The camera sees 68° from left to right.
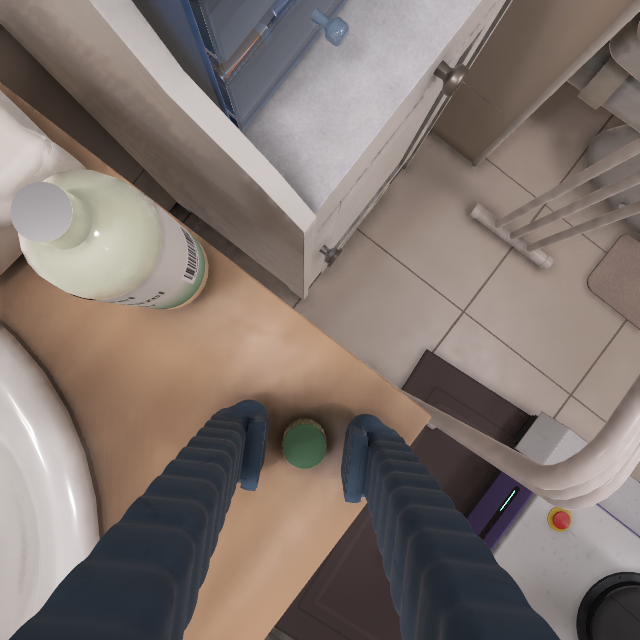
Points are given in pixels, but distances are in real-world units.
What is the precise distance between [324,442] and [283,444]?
0.085ft

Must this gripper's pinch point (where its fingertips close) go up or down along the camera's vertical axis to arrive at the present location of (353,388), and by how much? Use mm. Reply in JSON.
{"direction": "up", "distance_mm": 33}

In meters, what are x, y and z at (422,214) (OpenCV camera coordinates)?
(0.250, -0.257, 1.155)

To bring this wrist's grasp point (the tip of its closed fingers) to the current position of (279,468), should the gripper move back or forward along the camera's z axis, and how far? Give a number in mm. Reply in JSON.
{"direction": "forward", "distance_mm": 25}

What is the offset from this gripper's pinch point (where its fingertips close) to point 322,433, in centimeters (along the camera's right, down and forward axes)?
(1.1, -0.7, 0.7)

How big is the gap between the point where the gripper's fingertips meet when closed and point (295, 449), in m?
0.009

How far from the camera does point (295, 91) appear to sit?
360 mm

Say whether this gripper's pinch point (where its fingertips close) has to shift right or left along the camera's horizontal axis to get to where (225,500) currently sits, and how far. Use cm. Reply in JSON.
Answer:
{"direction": "left", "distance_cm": 2.9}

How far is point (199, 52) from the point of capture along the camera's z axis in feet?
0.805

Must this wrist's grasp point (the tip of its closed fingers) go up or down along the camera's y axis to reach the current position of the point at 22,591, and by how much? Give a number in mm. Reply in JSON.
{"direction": "down", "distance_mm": 144}

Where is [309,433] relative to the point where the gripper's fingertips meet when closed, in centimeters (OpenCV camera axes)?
(0.3, -0.8, 0.6)

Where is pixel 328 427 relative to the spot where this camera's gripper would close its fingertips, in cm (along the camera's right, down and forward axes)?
(1.5, -0.7, 2.6)

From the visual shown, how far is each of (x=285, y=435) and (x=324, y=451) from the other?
27 mm

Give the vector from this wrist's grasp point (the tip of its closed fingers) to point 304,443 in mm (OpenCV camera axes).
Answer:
(0, -1, 6)

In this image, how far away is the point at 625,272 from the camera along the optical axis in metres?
1.162

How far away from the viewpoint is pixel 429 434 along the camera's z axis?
1.138 meters

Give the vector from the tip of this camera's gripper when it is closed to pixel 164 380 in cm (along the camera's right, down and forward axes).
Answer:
(-9.4, -3.9, 2.3)

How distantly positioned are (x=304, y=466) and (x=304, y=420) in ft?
0.097

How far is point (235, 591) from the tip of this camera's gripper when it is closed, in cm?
11.4

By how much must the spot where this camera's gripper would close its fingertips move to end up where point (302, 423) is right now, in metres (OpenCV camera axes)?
(-0.002, -0.013, 0.010)
